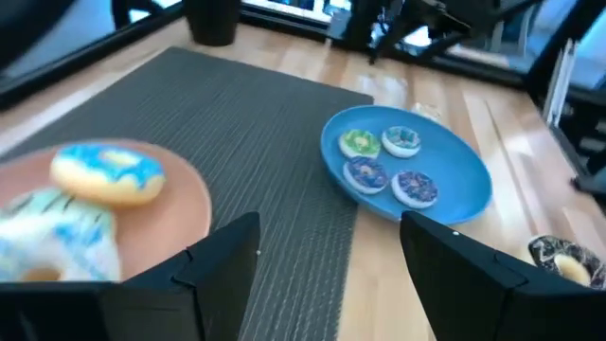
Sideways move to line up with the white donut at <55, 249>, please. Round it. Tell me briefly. About 15cm to the left.
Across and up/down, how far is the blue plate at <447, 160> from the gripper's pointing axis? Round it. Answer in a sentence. The alignment correction needed for the blue plate at <447, 160> in gripper coordinates is 16cm to the right and 6cm down.
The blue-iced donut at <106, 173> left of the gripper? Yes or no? Yes.
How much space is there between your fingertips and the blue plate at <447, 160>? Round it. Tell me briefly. approx 31cm
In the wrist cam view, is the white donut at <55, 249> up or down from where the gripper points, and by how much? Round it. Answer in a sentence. That's 4cm down, gripper frame.
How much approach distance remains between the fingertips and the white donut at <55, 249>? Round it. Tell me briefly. 5cm in the pointing direction.
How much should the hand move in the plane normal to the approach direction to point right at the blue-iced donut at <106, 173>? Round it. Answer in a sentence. Move the gripper 15cm to the left and 2cm down.
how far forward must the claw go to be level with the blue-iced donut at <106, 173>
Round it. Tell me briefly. Still 11cm.
